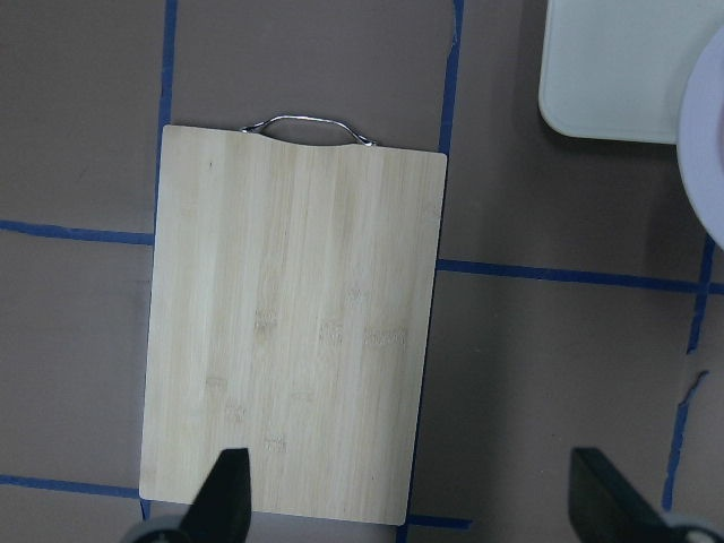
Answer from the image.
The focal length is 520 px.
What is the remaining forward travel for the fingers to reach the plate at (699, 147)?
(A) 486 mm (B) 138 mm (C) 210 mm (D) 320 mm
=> C
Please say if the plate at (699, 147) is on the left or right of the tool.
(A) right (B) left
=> A
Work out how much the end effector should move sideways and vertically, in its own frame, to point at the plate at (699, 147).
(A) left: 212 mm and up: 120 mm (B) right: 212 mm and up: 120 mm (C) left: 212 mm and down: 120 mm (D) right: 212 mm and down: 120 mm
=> B
